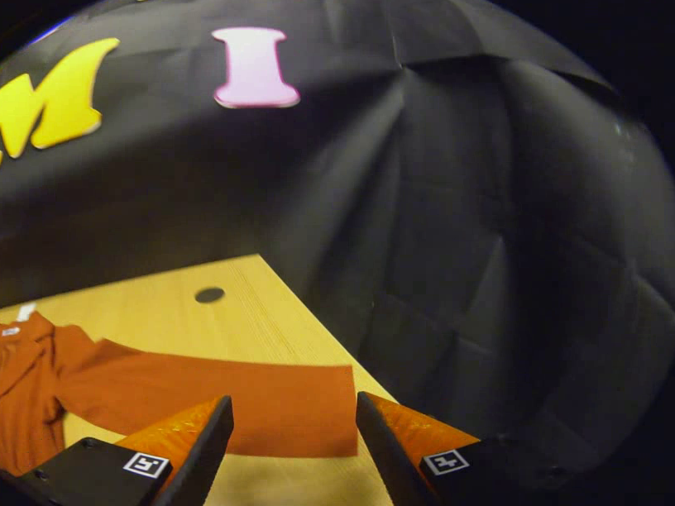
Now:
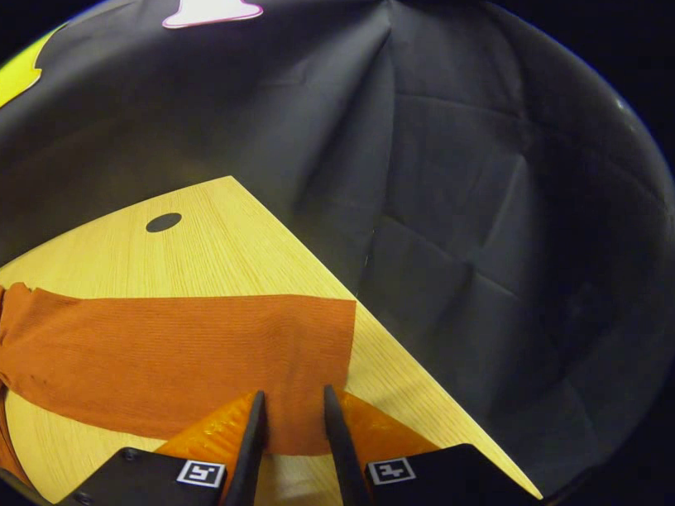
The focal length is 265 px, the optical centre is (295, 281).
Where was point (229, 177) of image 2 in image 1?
[258, 257]
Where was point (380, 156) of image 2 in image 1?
[384, 238]
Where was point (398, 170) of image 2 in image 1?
[397, 250]
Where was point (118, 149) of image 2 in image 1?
[166, 219]
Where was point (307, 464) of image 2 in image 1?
[331, 463]
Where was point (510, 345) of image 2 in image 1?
[490, 396]
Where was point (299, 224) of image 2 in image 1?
[311, 296]
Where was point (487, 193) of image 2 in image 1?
[471, 271]
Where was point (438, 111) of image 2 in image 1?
[435, 198]
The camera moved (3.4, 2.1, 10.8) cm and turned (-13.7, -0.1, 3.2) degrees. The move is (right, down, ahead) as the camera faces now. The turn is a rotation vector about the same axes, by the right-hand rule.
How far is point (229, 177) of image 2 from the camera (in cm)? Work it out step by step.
Match in image 1: (258, 257)
Lens distortion: too large to triangulate
Estimated depth ≈ 46.3 cm
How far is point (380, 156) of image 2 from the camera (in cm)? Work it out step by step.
Match in image 1: (384, 238)
Lens distortion: too large to triangulate
Estimated depth ≈ 53.1 cm
